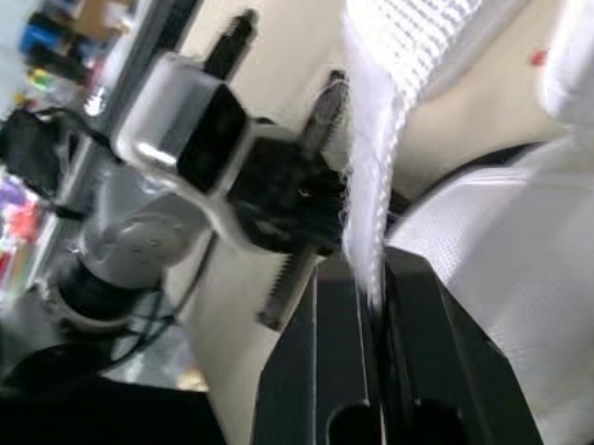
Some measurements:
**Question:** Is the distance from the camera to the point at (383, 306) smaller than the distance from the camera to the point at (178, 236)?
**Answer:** yes

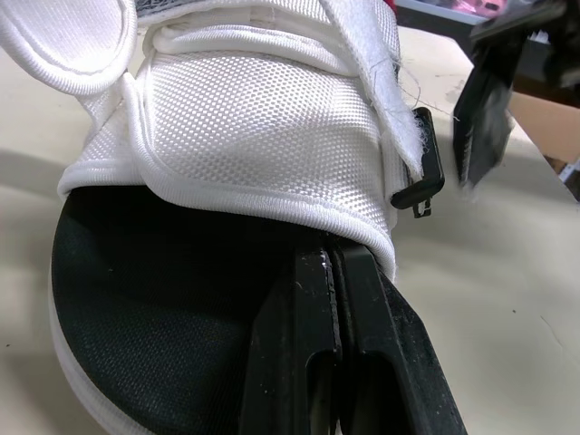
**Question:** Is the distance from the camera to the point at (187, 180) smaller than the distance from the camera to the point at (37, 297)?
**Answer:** yes

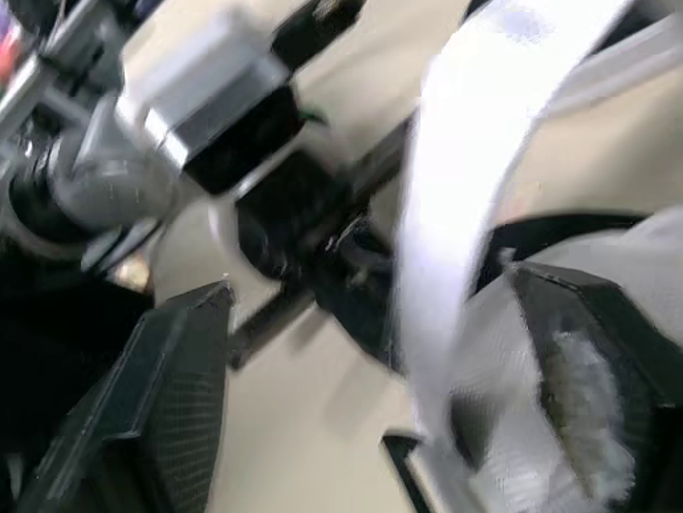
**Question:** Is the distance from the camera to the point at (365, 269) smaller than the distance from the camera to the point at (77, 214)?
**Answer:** yes

